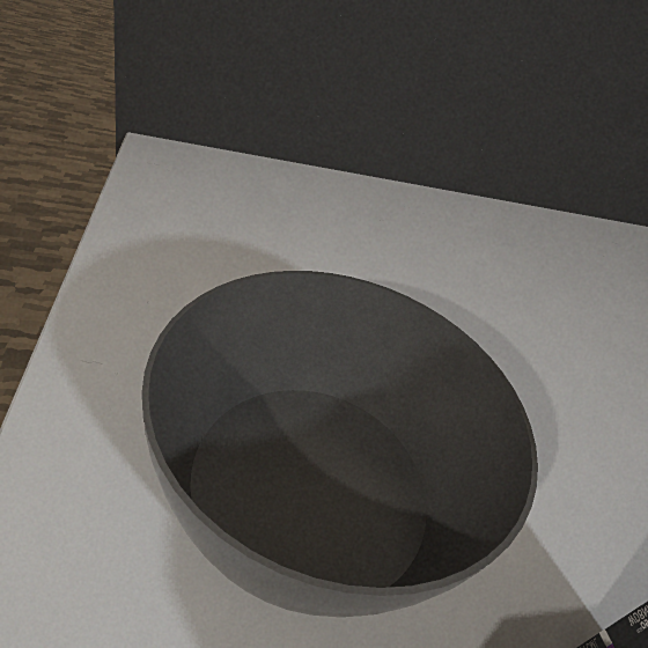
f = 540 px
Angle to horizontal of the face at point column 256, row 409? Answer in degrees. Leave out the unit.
0
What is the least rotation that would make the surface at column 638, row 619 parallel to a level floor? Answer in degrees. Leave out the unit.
90
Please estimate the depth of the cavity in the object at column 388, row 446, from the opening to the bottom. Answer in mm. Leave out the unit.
71
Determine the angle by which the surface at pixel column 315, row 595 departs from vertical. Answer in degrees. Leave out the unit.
7
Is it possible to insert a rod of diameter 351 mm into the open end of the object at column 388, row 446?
no
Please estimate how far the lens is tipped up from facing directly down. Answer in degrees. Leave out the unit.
50
